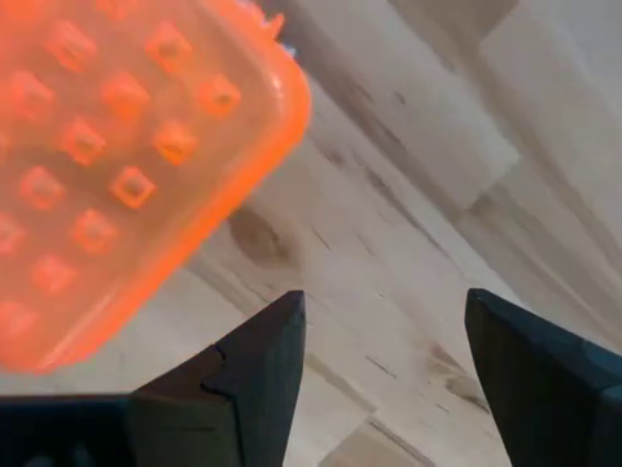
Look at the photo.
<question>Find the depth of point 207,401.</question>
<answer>2.2 in</answer>
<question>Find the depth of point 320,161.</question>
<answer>6.7 in</answer>
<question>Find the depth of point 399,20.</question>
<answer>6.2 in</answer>
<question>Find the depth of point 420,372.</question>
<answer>7.7 in</answer>
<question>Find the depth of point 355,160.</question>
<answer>6.7 in</answer>
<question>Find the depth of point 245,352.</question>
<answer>2.8 in</answer>
